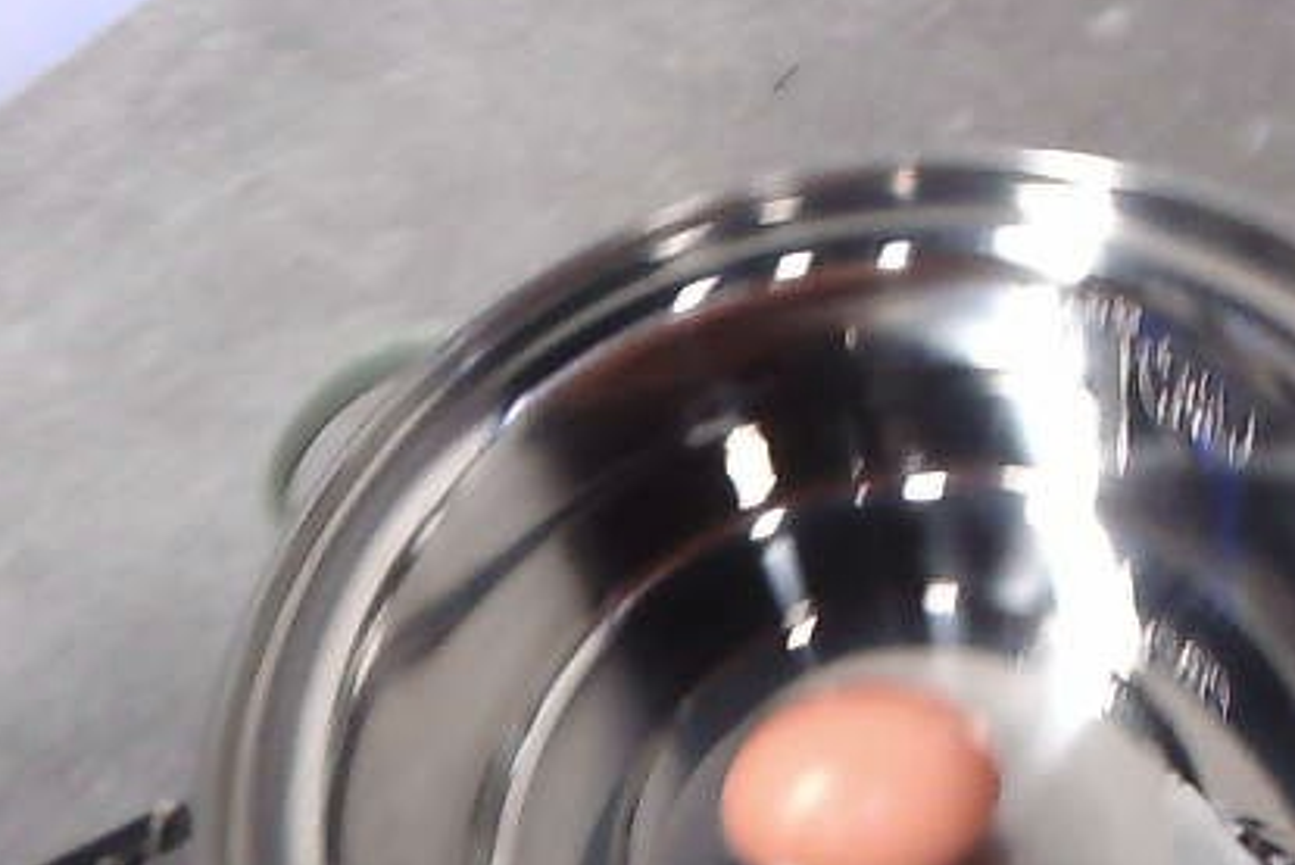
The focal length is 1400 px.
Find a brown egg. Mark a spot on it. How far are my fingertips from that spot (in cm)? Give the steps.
Where the fingertips would meet: at (697, 842), depth ≈ 13.4 cm
Brown egg: at (865, 785), depth ≈ 27.0 cm
Ahead = object depth − fingertip depth = 27.0 − 13.4 = 13.6 cm
Right of the fingertips ≈ 3.2 cm
Down from the fingertips ≈ 1.5 cm
Distance = √(ahead² + right² + down²) = √(13.6² + 3.2² + 1.5²) = 14.1 cm
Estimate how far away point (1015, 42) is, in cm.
52.4
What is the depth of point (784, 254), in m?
0.304
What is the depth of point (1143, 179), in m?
0.277
